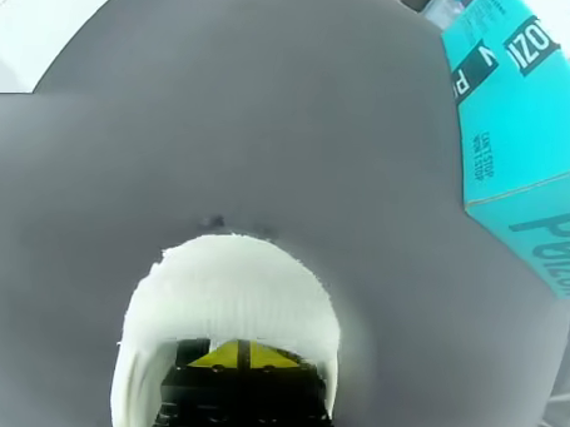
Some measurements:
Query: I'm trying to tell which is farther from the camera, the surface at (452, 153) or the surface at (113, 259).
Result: The surface at (452, 153) lies farther out.
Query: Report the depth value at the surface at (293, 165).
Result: 171 mm from the camera.
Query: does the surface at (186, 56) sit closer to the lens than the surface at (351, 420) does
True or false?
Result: false
